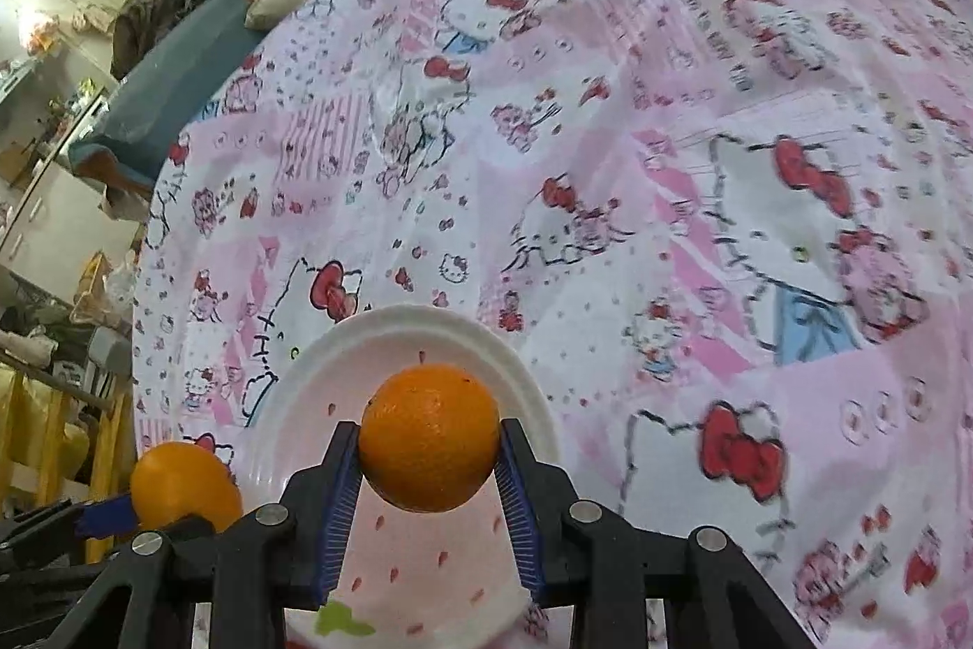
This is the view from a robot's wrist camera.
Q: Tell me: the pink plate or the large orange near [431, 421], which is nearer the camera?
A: the large orange
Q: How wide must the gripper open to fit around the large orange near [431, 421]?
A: 3.6 cm
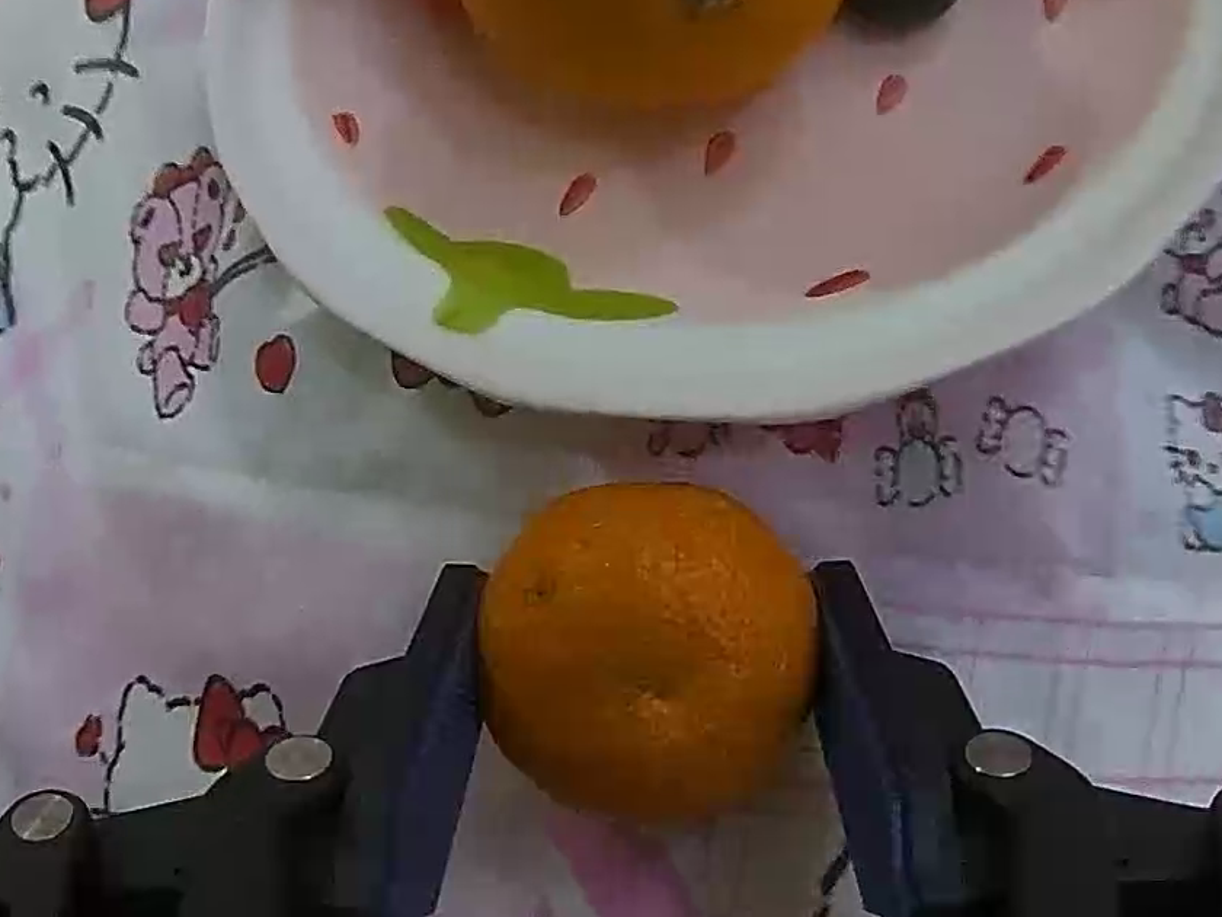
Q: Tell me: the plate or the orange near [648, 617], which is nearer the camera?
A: the orange
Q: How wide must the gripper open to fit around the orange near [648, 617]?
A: 4.0 cm
